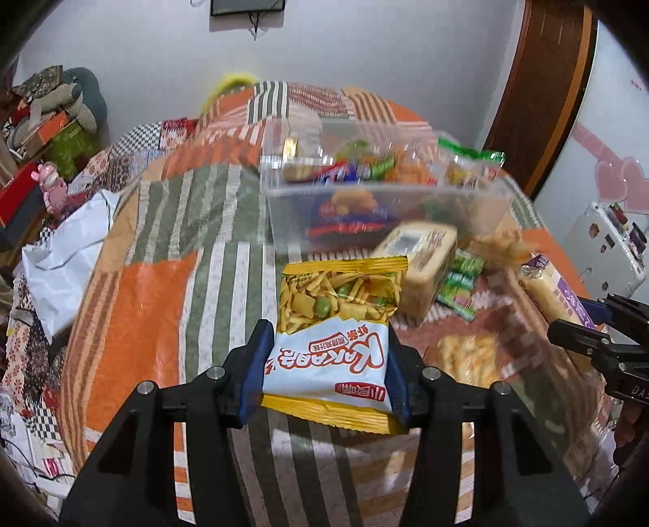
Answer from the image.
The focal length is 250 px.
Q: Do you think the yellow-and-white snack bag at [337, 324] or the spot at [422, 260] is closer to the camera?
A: the yellow-and-white snack bag
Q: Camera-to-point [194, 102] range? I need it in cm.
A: 111.1 centimetres
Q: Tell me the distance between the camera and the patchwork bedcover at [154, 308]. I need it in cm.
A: 19.0 centimetres
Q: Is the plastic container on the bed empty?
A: No, it has packaged snacks in it.
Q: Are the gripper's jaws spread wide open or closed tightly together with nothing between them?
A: The jaws are spread apart, with a snack bag between them.
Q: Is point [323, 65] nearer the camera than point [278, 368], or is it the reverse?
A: point [278, 368]
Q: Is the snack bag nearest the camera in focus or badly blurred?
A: It is in focus, with its printing clearly visible.
